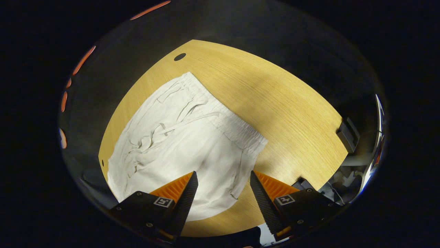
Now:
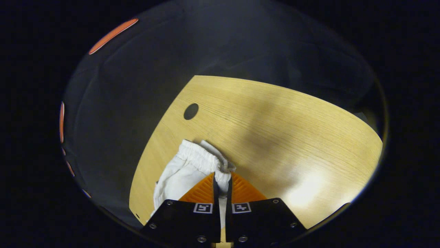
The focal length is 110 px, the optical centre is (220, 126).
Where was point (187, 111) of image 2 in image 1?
[177, 56]
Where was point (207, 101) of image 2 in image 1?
[194, 51]
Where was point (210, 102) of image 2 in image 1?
[196, 52]
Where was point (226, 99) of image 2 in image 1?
[208, 51]
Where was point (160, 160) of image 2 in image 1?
[144, 89]
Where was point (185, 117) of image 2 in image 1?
[175, 60]
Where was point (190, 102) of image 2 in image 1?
[182, 52]
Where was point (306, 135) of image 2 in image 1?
[253, 74]
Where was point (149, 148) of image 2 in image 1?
[138, 83]
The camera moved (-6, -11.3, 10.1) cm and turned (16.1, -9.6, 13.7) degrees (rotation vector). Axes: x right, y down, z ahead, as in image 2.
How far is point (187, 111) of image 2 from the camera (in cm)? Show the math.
Same point in image 1: (177, 56)
Lens distortion: too large to triangulate
Depth by eye ≈ 32.1 cm
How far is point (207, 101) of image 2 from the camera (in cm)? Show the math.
Same point in image 1: (194, 51)
Lens distortion: too large to triangulate
Depth by eye ≈ 29.9 cm
